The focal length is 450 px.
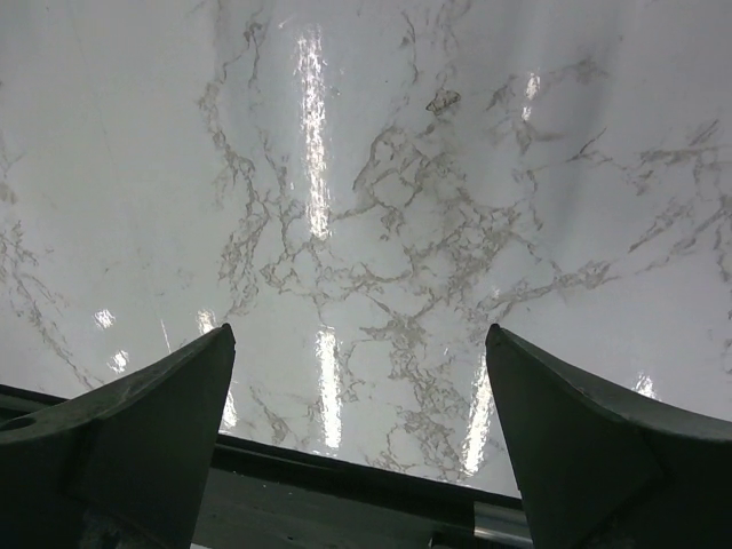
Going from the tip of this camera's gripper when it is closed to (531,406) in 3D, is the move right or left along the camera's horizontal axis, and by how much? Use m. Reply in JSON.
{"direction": "right", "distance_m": 0.043}

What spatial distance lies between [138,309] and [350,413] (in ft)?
0.471

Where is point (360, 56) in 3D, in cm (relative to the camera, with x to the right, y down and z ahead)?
(-0.1, -8.4, 17.1)

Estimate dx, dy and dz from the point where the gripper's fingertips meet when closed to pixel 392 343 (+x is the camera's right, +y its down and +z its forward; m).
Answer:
(0.017, 0.015, 0.089)

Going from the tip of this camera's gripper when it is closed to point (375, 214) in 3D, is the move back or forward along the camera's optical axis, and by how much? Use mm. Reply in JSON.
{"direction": "forward", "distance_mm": 54}

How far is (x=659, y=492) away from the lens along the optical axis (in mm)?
62

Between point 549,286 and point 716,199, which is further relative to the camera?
point 549,286

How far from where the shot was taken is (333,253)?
0.716ft

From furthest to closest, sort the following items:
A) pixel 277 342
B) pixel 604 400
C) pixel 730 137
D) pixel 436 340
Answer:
1. pixel 277 342
2. pixel 436 340
3. pixel 730 137
4. pixel 604 400

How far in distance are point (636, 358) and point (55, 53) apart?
30.2 centimetres

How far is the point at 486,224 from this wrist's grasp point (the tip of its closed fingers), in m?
0.082

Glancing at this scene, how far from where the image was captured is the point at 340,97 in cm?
18.1

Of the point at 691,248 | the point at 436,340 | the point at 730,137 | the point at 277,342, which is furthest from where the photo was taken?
the point at 277,342

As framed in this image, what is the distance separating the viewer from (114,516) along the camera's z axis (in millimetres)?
79

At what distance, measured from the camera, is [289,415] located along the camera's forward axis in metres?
0.287

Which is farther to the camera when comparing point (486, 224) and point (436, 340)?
point (436, 340)

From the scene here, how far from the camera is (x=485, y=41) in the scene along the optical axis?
6.26 inches

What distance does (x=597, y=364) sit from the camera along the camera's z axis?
21.4 cm

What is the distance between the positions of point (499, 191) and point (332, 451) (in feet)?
0.661

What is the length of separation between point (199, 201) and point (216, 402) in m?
0.122

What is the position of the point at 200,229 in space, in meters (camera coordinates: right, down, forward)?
(-0.084, -0.024, 0.230)

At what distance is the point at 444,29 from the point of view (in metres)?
0.160

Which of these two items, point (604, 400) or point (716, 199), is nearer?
point (604, 400)

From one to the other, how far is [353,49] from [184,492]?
0.158 meters

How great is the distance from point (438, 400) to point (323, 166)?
0.143 m

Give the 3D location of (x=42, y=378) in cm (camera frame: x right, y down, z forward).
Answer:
(-24.2, 7.7, 33.4)

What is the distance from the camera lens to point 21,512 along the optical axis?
0.060 m
